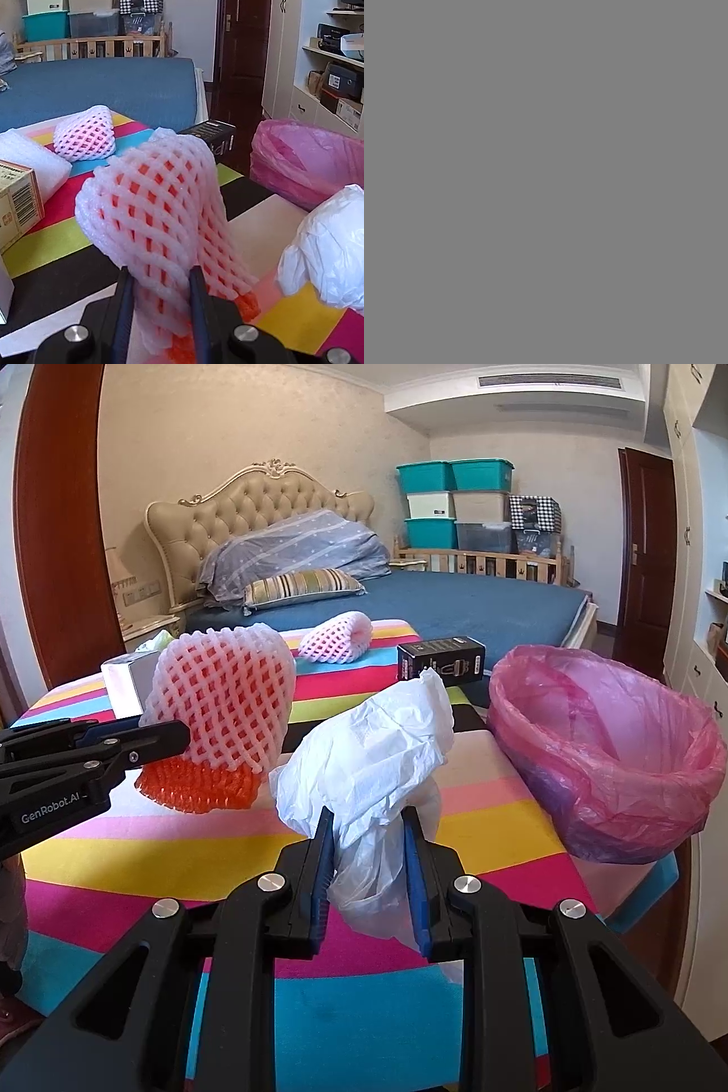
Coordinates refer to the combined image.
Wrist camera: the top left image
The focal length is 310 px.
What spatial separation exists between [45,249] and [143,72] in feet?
4.969

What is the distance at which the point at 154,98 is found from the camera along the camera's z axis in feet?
3.603

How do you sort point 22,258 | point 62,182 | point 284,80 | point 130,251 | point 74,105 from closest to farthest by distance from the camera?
1. point 130,251
2. point 22,258
3. point 62,182
4. point 74,105
5. point 284,80

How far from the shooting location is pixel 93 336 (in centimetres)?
7.4

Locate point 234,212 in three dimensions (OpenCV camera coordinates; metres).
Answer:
(0.049, 0.029, 0.282)

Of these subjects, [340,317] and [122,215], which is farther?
[340,317]

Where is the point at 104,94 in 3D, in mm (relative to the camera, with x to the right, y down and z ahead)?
(-294, -340, 1117)

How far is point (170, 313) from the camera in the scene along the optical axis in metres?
0.110

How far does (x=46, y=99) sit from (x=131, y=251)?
1.145 m

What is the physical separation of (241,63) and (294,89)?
74.49 inches

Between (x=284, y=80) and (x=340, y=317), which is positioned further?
(x=284, y=80)

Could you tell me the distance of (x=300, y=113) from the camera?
187.8 cm

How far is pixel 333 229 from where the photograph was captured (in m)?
0.145

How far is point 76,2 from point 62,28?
0.335m

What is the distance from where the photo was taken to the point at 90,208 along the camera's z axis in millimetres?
113

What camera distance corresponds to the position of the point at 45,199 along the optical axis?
0.265 meters

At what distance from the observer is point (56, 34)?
293.7cm
